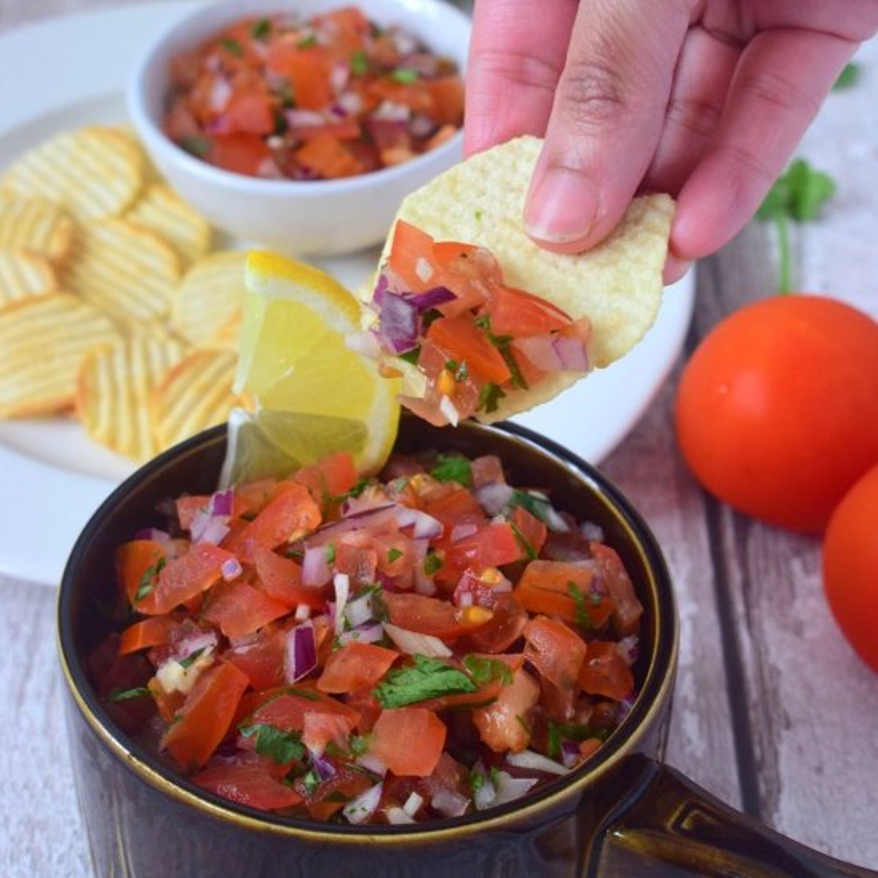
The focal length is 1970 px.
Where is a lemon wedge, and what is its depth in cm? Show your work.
Pixel: (304, 375)
Opposite edges: (281, 256), (318, 458)
Apparent span = √((318 - 281)² + (458 - 256)²) = 205 px
True span ≈ 4.3 cm
Depth = focal length · true span / apparent span = 1970 · 4.3 / 205 = 41.3 cm
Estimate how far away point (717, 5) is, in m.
0.525
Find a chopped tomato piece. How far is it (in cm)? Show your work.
Pixel: (205, 715)
Opposite edges: (177, 763), (233, 666)
Apparent span = √((233 - 177)² + (763 - 666)²) = 112 px
True span ≈ 2.0 cm
Depth = focal length · true span / apparent span = 1970 · 2.0 / 112 = 35.2 cm
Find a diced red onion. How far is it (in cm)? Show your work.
Pixel: (300, 652)
Opposite edges: (294, 682), (307, 621)
Apparent span = √((307 - 294)² + (682 - 621)²) = 62 px
True span ≈ 1.1 cm
Depth = focal length · true span / apparent span = 1970 · 1.1 / 62 = 35.0 cm
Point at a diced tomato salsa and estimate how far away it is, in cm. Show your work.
Pixel: (372, 642)
Opposite edges: (99, 647), (636, 637)
Apparent span = √((636 - 99)² + (647 - 637)²) = 537 px
True span ≈ 10.1 cm
Depth = focal length · true span / apparent span = 1970 · 10.1 / 537 = 37.1 cm
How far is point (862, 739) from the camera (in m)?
0.466
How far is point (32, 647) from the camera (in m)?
0.485
